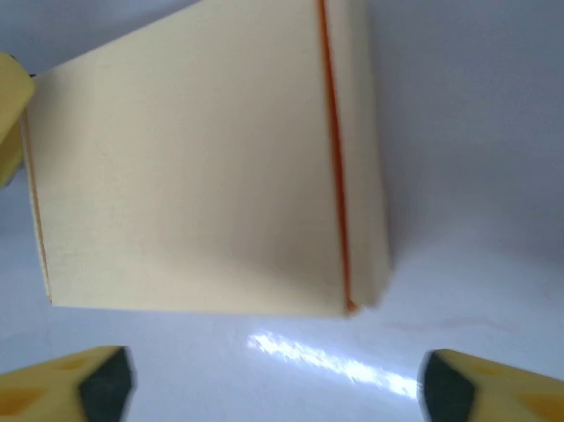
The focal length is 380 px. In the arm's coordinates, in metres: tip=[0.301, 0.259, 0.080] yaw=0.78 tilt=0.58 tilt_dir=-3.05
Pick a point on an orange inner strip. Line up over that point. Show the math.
Orange inner strip: pixel (329, 84)
Going straight down, the gripper lands at: (349, 298)
Gap right in the picture: about 0.005 m (as if seen from straight overhead; perspective puts the point's pixel left of the landing spot)
Gap up in the picture: about 0.071 m
Picture right, in the arm's axes = (cos(yaw), sin(yaw)) = (cos(0.78), sin(0.78)) = (0.711, 0.703)
Picture up, in the arm's axes = (-sin(yaw), cos(yaw)) = (-0.703, 0.711)
Move = gap right * picture right + gap up * picture up = 0.005 * (0.711, 0.703) + 0.071 * (-0.703, 0.711) = (-0.046, 0.054) m
New position = tip + move = (0.301, 0.259) + (-0.046, 0.054) = (0.255, 0.313) m
Length of the move = sqrt((-0.046)^2 + 0.054^2) = 0.071 m
Already lined up (within 0.02 m)? 0.071 >= 0.02, so no
